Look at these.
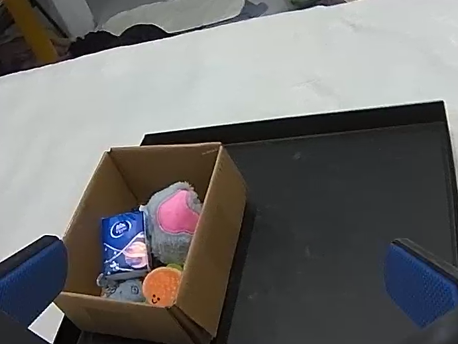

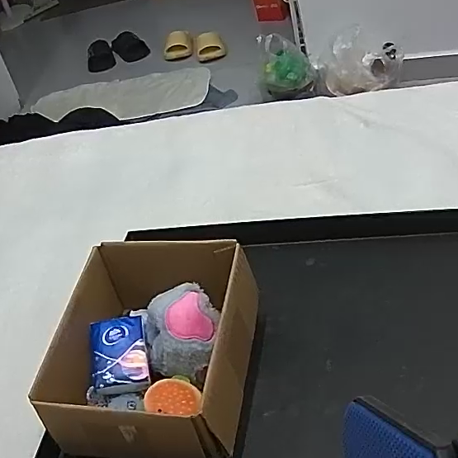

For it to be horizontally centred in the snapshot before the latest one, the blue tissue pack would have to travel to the right.
